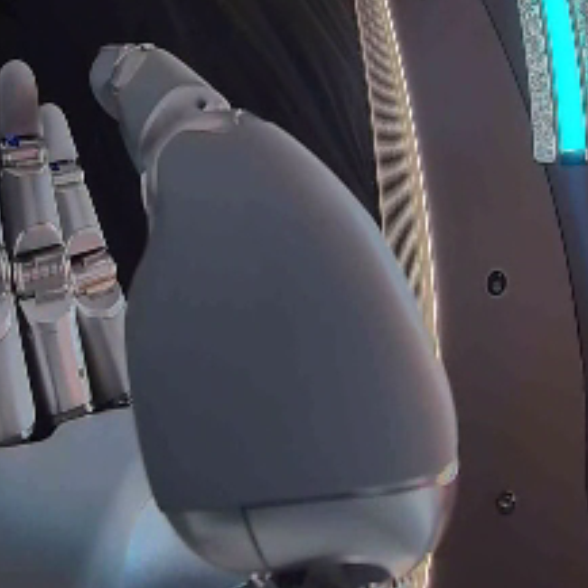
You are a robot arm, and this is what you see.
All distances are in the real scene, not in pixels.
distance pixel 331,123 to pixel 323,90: 12.0 cm
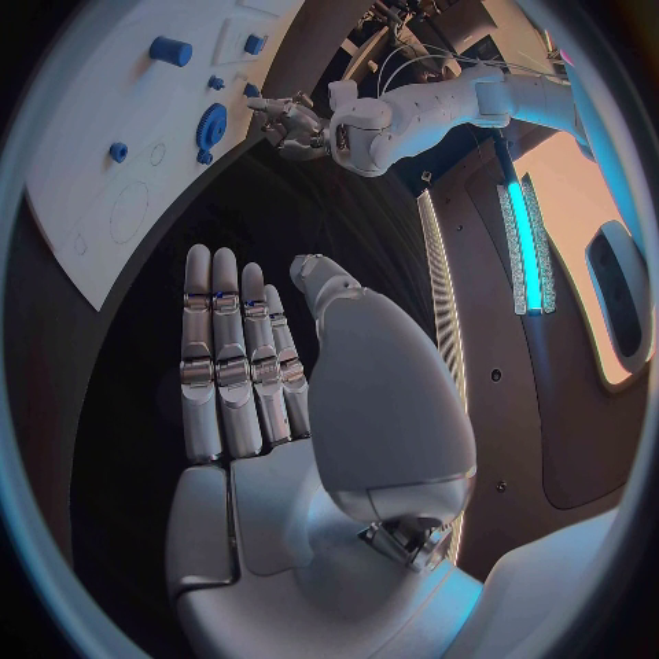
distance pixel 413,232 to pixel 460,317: 97.9 cm
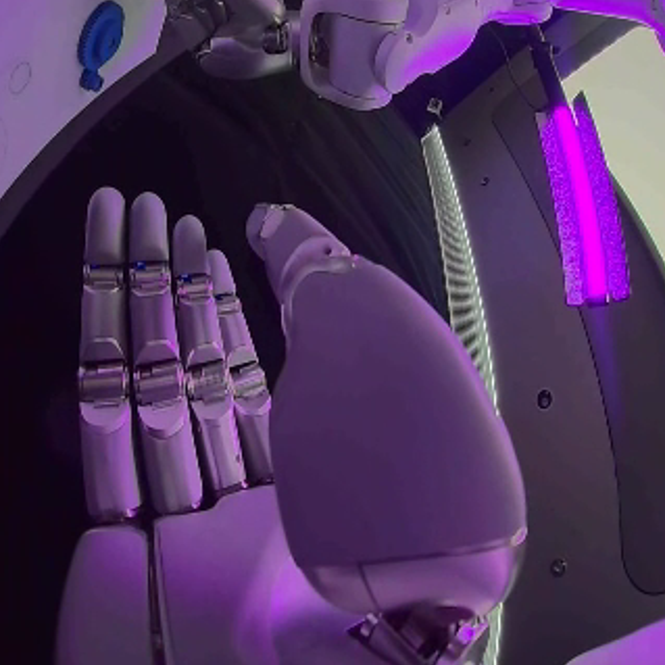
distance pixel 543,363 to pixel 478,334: 40.9 cm
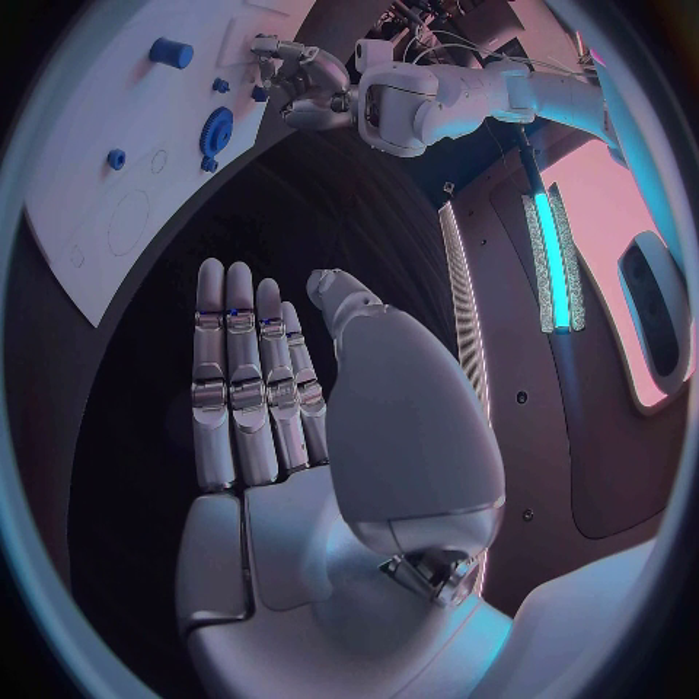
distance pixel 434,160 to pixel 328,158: 208.7 cm
